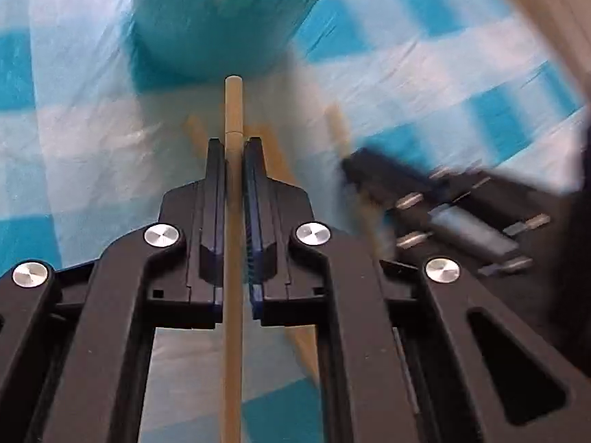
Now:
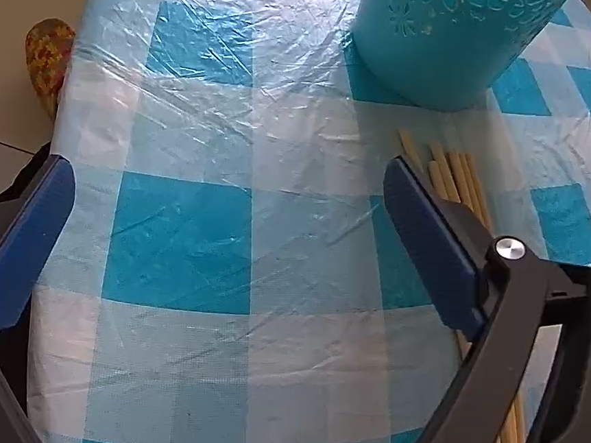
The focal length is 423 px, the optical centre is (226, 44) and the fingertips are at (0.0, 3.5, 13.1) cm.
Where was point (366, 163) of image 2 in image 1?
[156, 160]
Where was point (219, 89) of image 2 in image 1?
[7, 122]
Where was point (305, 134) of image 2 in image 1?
[92, 146]
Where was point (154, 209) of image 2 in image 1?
out of view
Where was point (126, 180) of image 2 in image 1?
out of view
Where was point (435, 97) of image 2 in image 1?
[226, 69]
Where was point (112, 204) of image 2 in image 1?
out of view
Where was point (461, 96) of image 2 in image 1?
[255, 60]
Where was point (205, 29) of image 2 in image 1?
out of view
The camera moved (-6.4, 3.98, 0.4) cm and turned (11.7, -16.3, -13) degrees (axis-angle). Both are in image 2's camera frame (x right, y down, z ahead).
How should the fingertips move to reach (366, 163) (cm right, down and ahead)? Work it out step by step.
Match in image 1: (156, 160)
Lens distortion: too large to triangulate
Depth by eye ≈ 19.2 cm
Right of the camera ≈ 6.8 cm
Down from the camera ≈ 5.8 cm
Offset = (right, down, depth) - fingertips = (6.8, 5.8, 19.2) - (0.0, 3.5, 13.1) = (6.8, 2.3, 6.1) cm
Is that point where the fingertips would close? no
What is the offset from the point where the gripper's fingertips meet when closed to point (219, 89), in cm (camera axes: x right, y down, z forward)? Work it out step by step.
Match in image 1: (7, 122)
Lens distortion: too large to triangulate
Depth by eye ≈ 21.0 cm
Right of the camera = (x - centre x) * depth / focal length = (219 - 226) * 21.0 / 423 = -0.3 cm
Down from the camera = (y - centre y) * depth / focal length = (89 - 44) * 21.0 / 423 = 2.2 cm
Offset = (right, down, depth) - fingertips = (-0.3, 2.2, 21.0) - (0.0, 3.5, 13.1) = (-0.3, -1.3, 7.9) cm
Is that point where the fingertips would close? no
